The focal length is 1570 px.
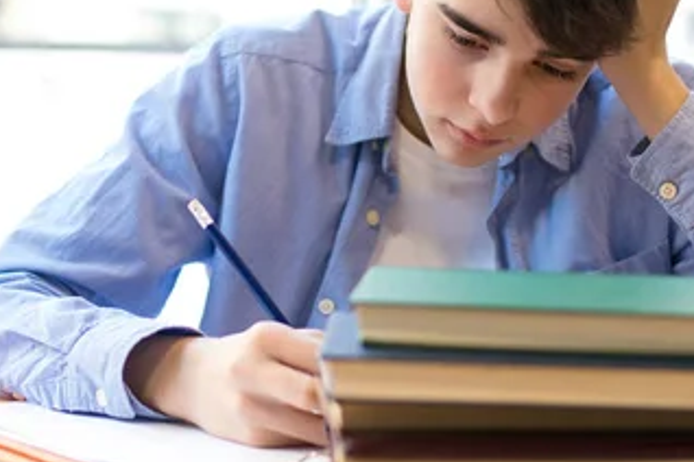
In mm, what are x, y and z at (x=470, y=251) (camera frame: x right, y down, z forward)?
(119, 20, 1513)

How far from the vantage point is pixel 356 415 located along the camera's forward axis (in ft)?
2.56

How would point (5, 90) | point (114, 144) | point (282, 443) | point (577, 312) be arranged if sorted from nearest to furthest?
point (577, 312)
point (282, 443)
point (114, 144)
point (5, 90)

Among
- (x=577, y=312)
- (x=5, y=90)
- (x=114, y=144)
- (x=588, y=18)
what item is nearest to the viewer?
(x=577, y=312)

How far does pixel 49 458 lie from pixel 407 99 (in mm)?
678

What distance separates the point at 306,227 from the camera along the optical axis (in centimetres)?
149

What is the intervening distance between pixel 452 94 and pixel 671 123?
19cm

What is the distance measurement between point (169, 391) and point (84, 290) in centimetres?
34

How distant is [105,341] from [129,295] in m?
0.32

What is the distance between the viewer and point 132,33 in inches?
97.0

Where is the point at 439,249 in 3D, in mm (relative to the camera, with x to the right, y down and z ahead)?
(89, 18, 1514)

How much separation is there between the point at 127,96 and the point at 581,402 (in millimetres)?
1780

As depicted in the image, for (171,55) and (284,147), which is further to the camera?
(171,55)

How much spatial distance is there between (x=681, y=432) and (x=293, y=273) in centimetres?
74

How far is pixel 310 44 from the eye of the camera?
61.1 inches

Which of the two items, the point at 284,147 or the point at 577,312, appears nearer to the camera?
the point at 577,312

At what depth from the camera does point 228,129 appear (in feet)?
4.94

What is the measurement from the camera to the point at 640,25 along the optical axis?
1.35m

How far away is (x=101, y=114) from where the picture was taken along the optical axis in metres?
2.45

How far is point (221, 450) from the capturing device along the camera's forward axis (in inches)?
39.7

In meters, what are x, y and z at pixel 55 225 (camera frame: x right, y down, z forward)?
(-0.26, 0.00, 1.40)

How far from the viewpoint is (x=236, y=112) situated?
1.51 metres

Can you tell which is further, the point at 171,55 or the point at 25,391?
the point at 171,55
